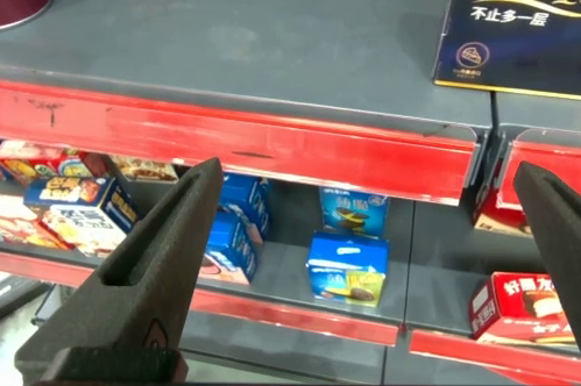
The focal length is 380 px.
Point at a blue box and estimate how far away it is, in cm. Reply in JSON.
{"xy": [347, 261], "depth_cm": 47.5}
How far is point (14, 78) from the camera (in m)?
0.240
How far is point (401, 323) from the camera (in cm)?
55.2
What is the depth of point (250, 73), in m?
0.236
